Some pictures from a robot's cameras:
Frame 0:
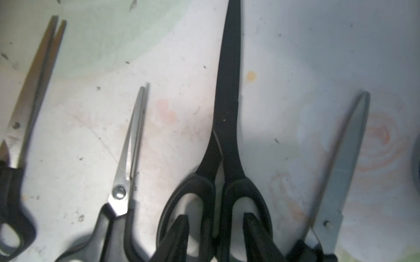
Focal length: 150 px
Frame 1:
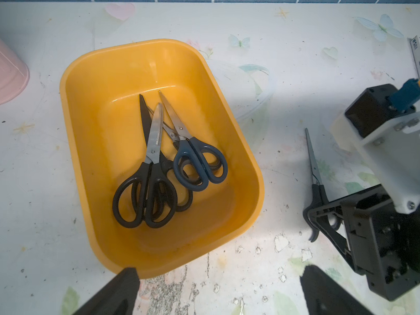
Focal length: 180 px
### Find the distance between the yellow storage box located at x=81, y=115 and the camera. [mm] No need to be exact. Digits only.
211

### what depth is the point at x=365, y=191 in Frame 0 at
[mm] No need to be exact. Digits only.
96

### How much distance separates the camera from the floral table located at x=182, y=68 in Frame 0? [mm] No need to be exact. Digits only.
95

